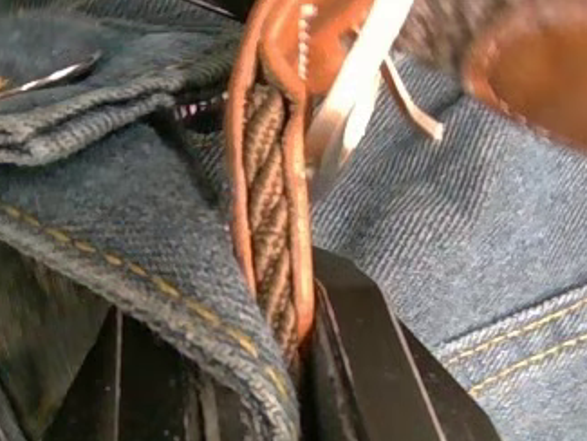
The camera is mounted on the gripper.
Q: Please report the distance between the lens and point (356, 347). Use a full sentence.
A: In camera coordinates, point (356, 347) has a depth of 6.6 centimetres.
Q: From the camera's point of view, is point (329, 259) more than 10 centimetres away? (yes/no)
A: No.
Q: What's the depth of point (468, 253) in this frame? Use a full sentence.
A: Point (468, 253) sits 14.6 centimetres from the camera.
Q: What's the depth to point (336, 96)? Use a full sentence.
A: Relative to the camera, point (336, 96) sits at a depth of 6.9 centimetres.
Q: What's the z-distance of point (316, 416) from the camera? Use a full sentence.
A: Point (316, 416) is at a depth of 6.5 centimetres.
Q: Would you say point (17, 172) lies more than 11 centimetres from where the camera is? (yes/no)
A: No.
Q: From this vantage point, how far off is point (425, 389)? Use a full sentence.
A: The depth of point (425, 389) is 6.5 centimetres.
